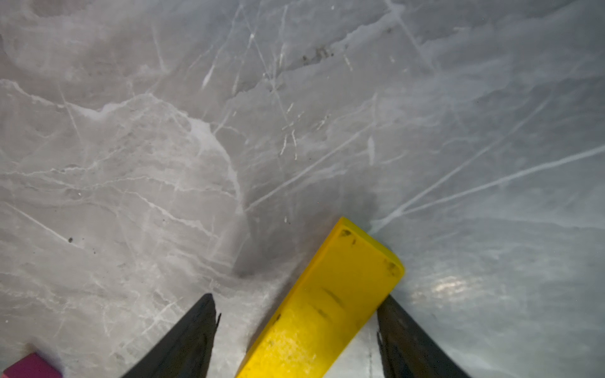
Give the two-axis move, ignoring depth, that centers the gripper on the yellow block @ <354, 272>. Use centimetres.
2.2 right, 2.1 up
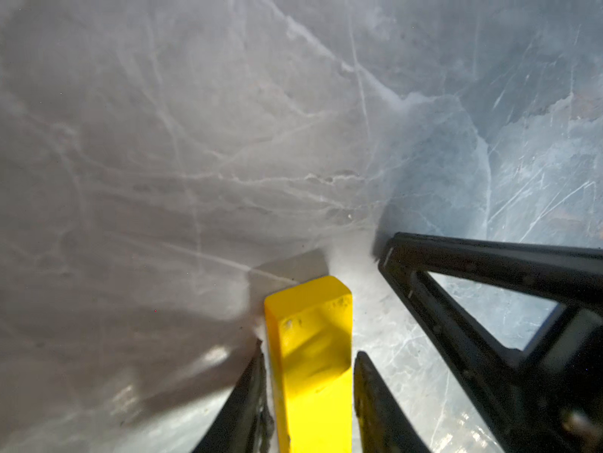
Give the two-axis move, ignoring depth, that centers the gripper on the yellow block @ <308, 312>. Use centimetres.
0.1 left, 2.5 up
